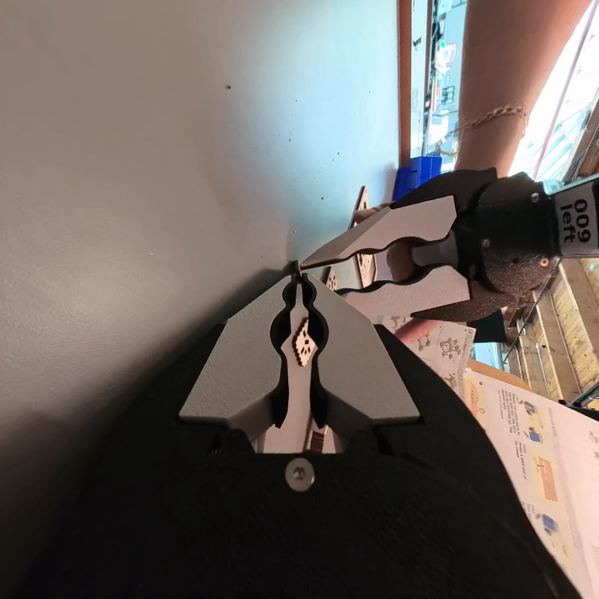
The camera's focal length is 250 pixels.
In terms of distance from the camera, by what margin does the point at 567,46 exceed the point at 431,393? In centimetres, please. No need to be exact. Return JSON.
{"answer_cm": 387}
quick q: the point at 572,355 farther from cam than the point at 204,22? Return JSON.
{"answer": true}
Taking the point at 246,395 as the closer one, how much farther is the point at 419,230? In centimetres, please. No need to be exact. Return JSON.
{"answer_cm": 9}
